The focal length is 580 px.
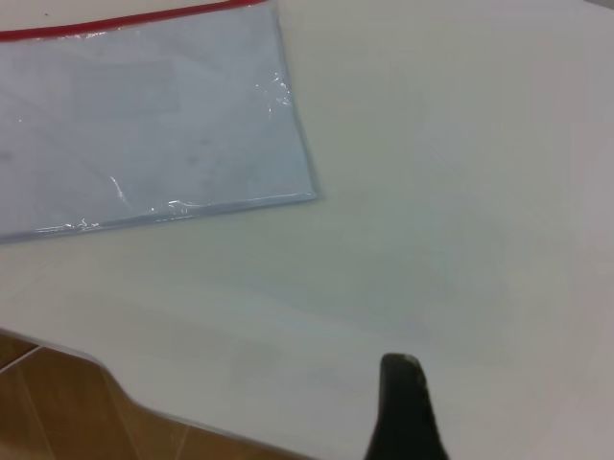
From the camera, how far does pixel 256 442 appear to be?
43.4cm

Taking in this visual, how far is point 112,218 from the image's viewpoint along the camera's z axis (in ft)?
1.638

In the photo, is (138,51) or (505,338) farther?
(138,51)

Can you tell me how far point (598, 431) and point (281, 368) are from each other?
0.254m

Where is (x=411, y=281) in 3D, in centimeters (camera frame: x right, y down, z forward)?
(9.4, 4.0, 50.3)

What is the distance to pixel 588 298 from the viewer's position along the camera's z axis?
514 millimetres

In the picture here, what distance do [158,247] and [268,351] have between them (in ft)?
0.419

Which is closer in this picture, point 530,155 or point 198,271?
point 198,271

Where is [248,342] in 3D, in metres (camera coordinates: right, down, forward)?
(-0.042, 0.086, 0.464)

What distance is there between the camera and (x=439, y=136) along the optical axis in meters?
0.576

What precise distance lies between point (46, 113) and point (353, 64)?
0.989 ft

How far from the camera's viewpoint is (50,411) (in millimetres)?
770

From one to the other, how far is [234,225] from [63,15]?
0.957 ft

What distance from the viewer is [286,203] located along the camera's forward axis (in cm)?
52.5

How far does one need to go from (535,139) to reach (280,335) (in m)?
0.329

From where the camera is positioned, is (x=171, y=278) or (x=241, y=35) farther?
(x=241, y=35)

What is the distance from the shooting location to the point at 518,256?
52.5 cm

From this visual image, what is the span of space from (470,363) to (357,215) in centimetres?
15.8

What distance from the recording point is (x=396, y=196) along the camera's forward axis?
539mm

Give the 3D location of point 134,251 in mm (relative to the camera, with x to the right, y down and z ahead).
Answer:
(-139, 14, 488)

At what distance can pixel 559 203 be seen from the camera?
556 mm
